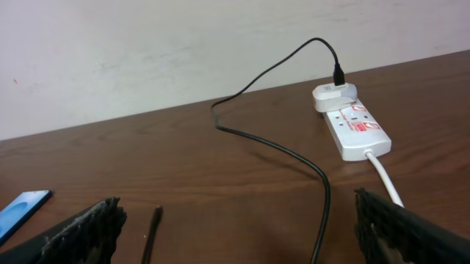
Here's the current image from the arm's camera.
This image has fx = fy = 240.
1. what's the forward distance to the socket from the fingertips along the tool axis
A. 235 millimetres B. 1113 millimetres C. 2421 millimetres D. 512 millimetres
A. 235 millimetres
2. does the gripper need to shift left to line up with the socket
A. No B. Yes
A. No
